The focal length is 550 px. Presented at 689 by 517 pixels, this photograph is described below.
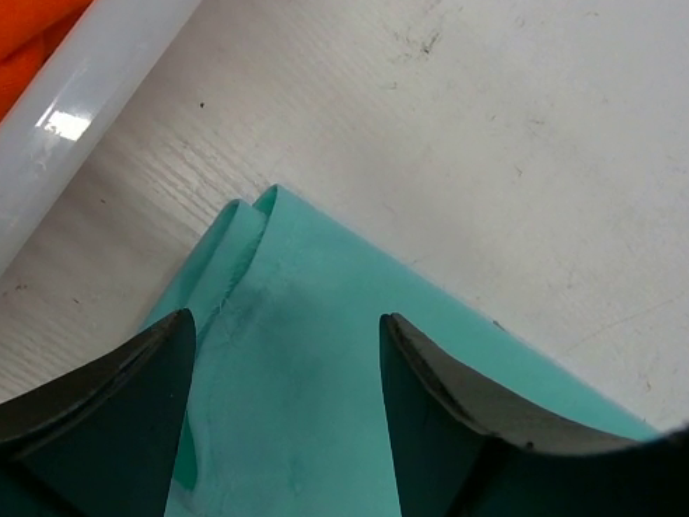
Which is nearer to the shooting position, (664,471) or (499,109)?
(664,471)

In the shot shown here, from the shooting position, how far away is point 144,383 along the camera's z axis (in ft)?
0.34

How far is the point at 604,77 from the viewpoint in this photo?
0.849ft

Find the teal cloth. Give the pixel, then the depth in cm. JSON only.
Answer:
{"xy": [310, 381], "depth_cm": 21.2}

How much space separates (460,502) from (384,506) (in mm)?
169

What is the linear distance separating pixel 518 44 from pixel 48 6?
0.20 meters

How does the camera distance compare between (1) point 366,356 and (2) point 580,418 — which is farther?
(2) point 580,418

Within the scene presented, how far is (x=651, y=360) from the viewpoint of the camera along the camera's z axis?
277 mm

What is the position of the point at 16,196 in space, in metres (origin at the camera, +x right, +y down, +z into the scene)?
(-0.056, -0.011, 0.090)

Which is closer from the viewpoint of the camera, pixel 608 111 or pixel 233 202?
pixel 233 202

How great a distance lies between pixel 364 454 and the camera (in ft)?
0.73

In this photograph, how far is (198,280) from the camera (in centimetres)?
19.7

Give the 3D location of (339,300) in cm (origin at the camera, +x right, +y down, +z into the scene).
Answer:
(-0.2, 1.6, 21.6)

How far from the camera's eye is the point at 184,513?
19.8 centimetres

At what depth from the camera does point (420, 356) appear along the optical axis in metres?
0.11

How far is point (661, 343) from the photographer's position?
27.8cm

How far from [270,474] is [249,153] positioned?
122 millimetres

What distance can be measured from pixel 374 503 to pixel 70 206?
16.5 centimetres
